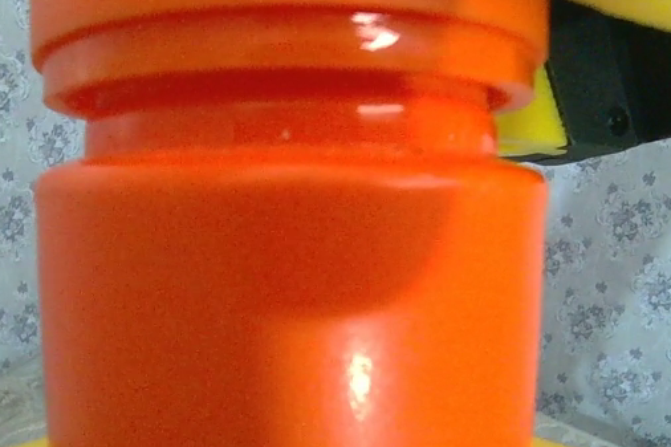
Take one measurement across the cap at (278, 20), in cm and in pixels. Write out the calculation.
Actual span: about 4.9 cm
Opposite edges: (32, 20), (547, 20)
Span in pixels = 547 - 32 = 515 px
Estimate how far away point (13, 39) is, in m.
0.478
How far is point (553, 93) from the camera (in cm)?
10.0
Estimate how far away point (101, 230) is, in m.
0.047
